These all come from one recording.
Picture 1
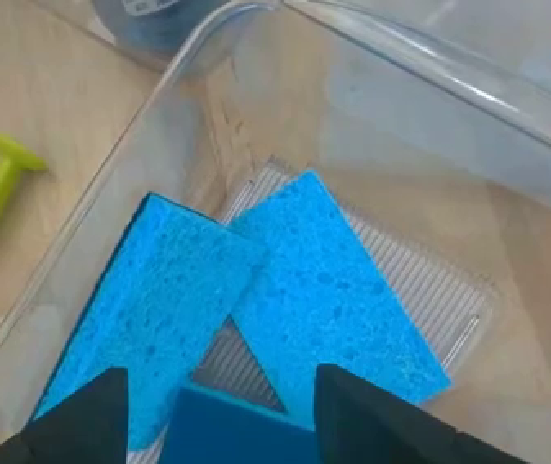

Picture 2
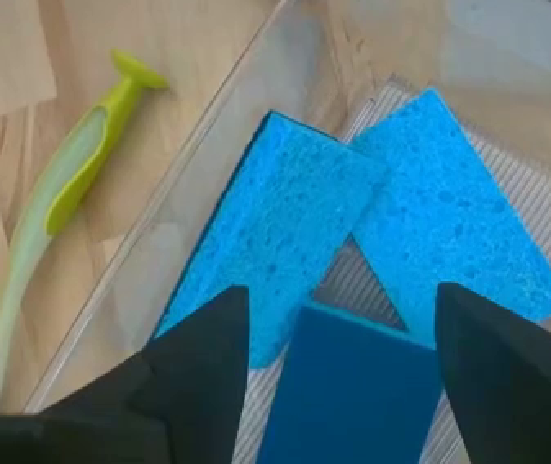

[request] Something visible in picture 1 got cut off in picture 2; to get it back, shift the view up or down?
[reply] up
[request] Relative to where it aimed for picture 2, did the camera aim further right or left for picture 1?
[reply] right
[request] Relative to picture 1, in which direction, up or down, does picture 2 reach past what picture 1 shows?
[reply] down
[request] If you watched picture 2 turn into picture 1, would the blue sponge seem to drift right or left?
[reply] left
